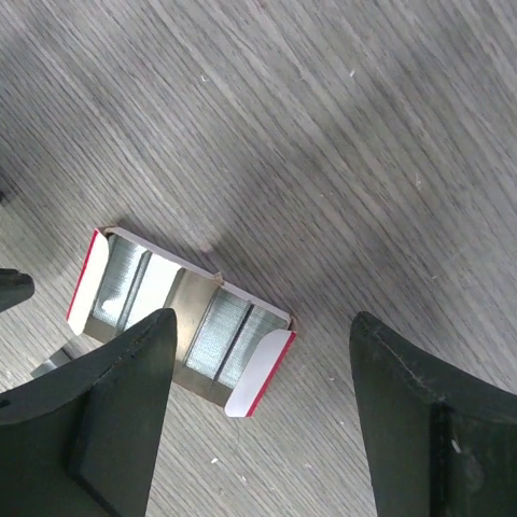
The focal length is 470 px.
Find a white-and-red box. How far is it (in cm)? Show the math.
Location: (235, 334)
Endpoints: (82, 269), (274, 372)
Apparent size = √((274 − 82)² + (372 − 269)²) = 218 px
True size ≈ 7.0 cm
Distance from the camera = focal length × true size / apparent size = 470 × 7.0 / 218 = 15.1 cm
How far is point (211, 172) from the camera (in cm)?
14.4
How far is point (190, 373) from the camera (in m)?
0.165
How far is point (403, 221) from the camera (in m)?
0.137
